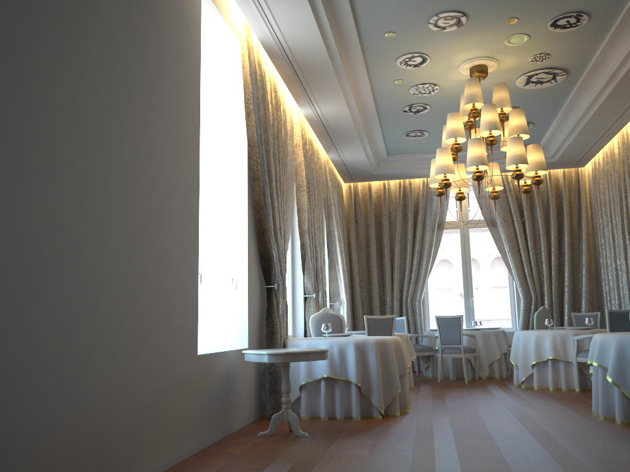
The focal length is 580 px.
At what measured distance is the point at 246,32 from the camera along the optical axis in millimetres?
6476

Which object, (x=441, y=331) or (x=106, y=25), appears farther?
(x=441, y=331)

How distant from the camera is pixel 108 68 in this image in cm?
360

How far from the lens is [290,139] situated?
8123 mm

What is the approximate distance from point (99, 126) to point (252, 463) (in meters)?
2.57

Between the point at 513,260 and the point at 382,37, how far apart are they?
649 cm

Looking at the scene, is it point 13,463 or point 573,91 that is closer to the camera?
point 13,463

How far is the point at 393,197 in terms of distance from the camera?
1270 centimetres

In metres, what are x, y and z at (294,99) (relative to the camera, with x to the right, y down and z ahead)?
(-0.28, -1.88, 7.97)

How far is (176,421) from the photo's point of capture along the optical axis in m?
4.31

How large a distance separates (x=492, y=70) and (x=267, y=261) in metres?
3.96

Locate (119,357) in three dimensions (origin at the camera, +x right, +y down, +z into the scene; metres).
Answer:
(-1.20, 0.74, 3.57)

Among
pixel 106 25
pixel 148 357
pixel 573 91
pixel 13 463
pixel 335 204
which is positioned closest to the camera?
pixel 13 463

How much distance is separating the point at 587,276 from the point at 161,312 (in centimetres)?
975

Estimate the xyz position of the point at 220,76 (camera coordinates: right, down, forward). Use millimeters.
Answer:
(-1074, -1817, 6616)

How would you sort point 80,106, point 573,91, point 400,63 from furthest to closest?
point 573,91 > point 400,63 > point 80,106

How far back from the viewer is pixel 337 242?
36.1ft

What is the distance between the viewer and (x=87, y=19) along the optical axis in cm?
340

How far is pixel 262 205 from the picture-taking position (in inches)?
254

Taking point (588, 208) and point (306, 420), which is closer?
point (306, 420)

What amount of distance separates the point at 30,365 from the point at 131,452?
1.17 meters

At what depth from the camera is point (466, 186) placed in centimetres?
783

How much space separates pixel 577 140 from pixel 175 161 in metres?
7.96
